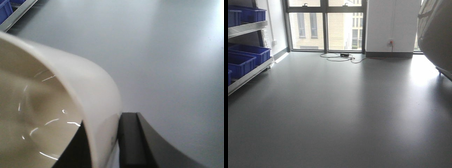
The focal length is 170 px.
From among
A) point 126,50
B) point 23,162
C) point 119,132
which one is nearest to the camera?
point 119,132

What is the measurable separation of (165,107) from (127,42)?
0.734m

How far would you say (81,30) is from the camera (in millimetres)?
1847

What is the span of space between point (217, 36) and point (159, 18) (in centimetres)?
57.0

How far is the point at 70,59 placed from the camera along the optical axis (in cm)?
10.7

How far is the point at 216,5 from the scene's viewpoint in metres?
1.851

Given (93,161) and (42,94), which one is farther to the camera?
(42,94)

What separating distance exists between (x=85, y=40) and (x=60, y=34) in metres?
0.310

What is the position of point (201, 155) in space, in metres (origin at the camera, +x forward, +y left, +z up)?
(0.970, -0.487, -0.431)

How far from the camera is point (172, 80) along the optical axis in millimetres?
1302

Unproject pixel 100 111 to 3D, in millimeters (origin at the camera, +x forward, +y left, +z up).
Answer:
(87, 6, -17)

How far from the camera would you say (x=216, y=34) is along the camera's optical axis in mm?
1573

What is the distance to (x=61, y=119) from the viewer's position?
0.526ft

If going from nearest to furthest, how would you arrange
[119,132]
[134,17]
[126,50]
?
[119,132] < [126,50] < [134,17]

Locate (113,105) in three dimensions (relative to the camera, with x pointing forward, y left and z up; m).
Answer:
(0.106, 0.000, -0.017)

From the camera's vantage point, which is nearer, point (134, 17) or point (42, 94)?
point (42, 94)

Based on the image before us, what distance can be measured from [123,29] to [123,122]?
1.748 meters

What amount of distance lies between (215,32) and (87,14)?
1339mm

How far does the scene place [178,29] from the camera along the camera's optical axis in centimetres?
167.8

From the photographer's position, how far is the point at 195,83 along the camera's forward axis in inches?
49.90

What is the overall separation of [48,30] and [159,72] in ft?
4.176

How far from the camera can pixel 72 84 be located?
0.077 m

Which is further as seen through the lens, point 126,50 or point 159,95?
point 126,50
